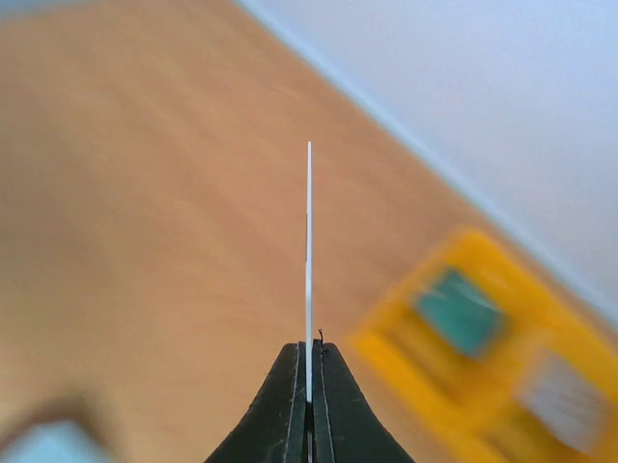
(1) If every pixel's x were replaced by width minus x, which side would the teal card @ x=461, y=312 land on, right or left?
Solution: left
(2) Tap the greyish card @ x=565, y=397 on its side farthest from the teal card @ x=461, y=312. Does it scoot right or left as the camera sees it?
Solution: left
